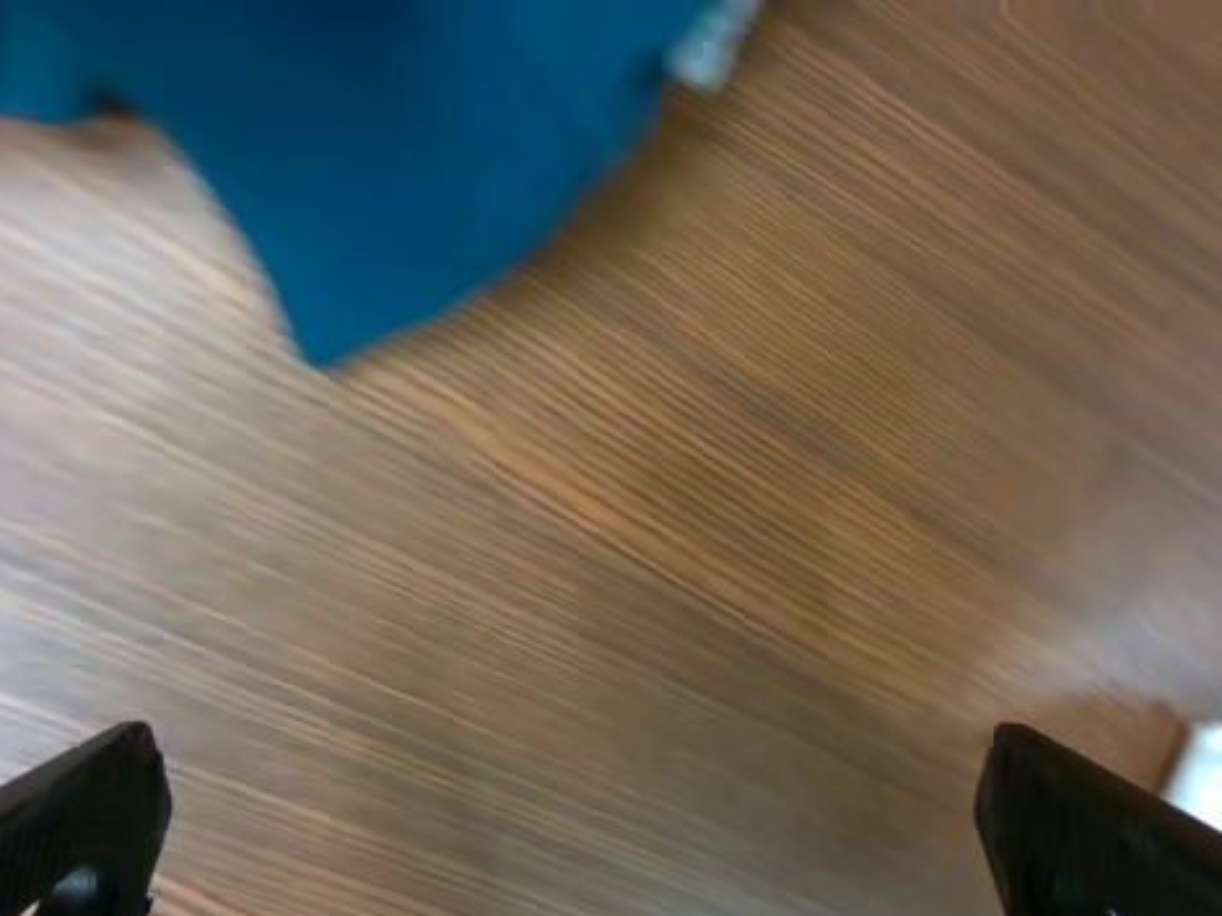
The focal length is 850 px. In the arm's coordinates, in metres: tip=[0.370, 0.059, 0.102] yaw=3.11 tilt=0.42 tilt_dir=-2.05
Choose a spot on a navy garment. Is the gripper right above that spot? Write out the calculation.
Navy garment: at (398, 128)
Going straight down, the gripper lands at: (486, 567)
Error right in the picture ~ -0.020 m
Error up in the picture ~ 0.086 m
Picture right, in the arm's axes = (cos(yaw), sin(yaw)) = (cos(3.11), sin(3.11)) = (-1.000, 0.032)
Picture up, in the arm's axes = (-sin(yaw), cos(yaw)) = (-0.032, -1.000)
Move = error right * picture right + error up * picture up = -0.020 * (-1.000, 0.032) + 0.086 * (-0.032, -1.000) = (0.017, -0.087) m
Goal = tip + move = (0.370, 0.059) + (0.017, -0.087) = (0.387, -0.028) m
Distance to move = sqrt(0.017**2 + (-0.087)**2) = 0.089 m
Lined up (within 0.02 m)? 0.089 >= 0.02, so no
